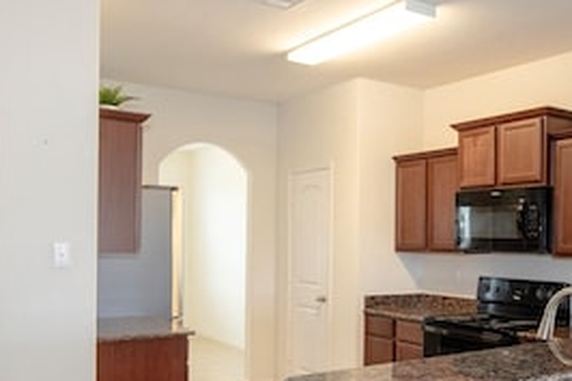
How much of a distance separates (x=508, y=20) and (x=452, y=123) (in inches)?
58.6

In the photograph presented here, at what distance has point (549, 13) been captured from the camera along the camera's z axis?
140 inches

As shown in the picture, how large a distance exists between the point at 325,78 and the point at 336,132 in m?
0.46

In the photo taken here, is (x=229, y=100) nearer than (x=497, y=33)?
No

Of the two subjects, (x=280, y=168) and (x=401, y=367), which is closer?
(x=401, y=367)

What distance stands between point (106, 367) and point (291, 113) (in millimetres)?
3150

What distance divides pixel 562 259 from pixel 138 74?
3.49m

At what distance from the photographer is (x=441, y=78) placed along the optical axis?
5.02 meters

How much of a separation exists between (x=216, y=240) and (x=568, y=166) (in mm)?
6081

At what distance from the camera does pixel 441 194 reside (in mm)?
4768

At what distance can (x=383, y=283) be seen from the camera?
5130mm

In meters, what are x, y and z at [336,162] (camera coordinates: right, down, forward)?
(0.44, -0.22, 5.31)

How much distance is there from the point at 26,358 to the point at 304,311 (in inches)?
116

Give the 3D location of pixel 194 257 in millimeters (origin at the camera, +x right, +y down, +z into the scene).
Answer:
(-1385, 1067, 9741)

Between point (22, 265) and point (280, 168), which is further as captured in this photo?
point (280, 168)

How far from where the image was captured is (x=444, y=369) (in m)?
1.40

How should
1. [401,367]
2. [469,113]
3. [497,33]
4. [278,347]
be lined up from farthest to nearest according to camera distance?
1. [278,347]
2. [469,113]
3. [497,33]
4. [401,367]

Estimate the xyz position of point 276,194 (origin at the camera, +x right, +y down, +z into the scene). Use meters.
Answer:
(-0.07, 0.06, 6.05)

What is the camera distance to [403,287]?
522 cm

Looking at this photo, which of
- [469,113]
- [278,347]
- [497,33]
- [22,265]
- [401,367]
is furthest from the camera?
[278,347]

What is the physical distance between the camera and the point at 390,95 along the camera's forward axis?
5.27 metres

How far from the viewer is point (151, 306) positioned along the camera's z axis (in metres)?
4.39

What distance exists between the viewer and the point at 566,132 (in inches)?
152
